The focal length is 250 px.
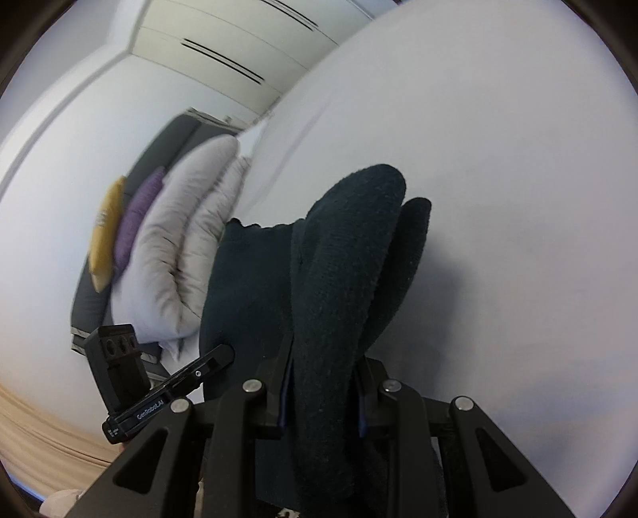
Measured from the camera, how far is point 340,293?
88 mm

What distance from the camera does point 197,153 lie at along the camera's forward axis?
0.823 meters

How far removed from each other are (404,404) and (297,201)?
0.408 m

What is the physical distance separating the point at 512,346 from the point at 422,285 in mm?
89

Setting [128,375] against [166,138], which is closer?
[128,375]

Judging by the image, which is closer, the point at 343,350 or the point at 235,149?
the point at 343,350

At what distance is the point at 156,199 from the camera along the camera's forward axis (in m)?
0.687

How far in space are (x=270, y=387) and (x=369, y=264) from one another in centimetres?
5.7

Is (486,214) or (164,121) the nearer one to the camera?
(486,214)

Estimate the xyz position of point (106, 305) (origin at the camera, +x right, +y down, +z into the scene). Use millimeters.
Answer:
(-1093, 146, 922)

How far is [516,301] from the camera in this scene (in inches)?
4.82

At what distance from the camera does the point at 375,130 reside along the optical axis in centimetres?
32.4

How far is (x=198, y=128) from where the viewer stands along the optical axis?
1.549 m

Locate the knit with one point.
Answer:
(347, 254)

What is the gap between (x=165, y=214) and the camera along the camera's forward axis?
65.3 centimetres

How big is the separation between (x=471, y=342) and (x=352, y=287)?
0.362ft

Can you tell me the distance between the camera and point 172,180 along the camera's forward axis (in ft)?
2.414

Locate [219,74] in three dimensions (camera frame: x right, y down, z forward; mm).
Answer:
(-1001, -2034, 1731)
